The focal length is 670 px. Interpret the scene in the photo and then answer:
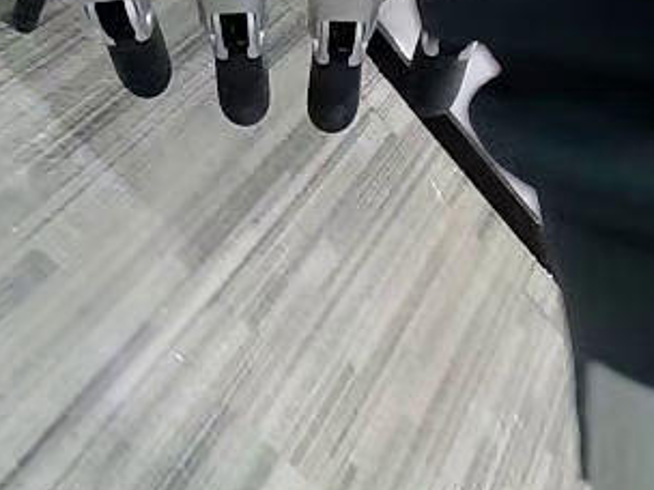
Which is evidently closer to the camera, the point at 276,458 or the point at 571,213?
the point at 571,213

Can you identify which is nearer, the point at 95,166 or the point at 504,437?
the point at 95,166

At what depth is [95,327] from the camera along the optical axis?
2.091ft

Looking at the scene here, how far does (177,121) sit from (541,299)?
2.091 ft

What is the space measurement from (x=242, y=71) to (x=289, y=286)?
0.614m

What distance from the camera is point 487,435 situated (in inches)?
36.01

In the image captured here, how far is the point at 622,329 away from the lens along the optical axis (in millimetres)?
64

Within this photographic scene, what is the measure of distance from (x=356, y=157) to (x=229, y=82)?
2.384 ft

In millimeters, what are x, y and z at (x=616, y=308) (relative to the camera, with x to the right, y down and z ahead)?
(26, 6, 63)

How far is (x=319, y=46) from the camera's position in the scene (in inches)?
6.12

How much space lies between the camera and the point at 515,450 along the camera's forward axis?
940 millimetres

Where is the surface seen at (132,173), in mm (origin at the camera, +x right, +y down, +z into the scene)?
(-203, -75, 698)

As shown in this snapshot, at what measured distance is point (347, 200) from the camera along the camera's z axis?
873mm

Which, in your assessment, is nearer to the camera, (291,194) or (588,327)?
(588,327)

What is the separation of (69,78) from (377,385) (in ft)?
1.608

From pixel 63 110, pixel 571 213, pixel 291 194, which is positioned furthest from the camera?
pixel 291 194

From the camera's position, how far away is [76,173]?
664 millimetres

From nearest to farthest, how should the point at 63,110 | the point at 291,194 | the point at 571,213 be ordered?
the point at 571,213
the point at 63,110
the point at 291,194

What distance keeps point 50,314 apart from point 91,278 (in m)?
0.051

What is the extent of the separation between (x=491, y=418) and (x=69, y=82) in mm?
672

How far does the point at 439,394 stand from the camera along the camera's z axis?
0.883m

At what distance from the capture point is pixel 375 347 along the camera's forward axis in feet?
2.747

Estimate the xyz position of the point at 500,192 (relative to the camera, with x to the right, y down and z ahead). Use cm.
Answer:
(26.1, -8.0, 103.6)
